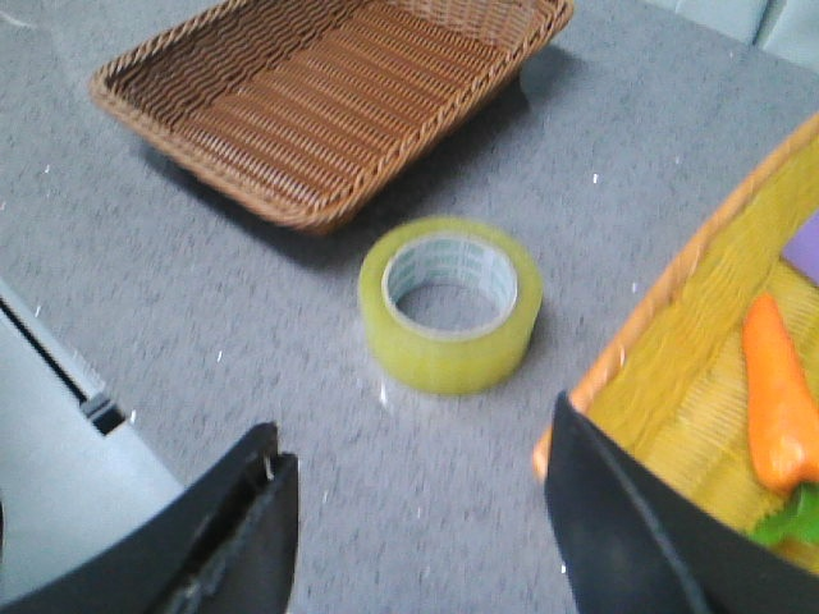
(1) Seen in the photo, is the tape located at column 433, row 250 positioned left or right of the carrot located at column 783, row 412?
Solution: left
(2) moving the gripper 10 centimeters forward: do the fingertips end up past the carrot located at column 783, row 412? Answer yes or no.
Solution: no
(3) If someone slid the carrot located at column 783, row 412 over to the tape located at column 433, row 250, would it travel up or down in the frame?
Solution: up
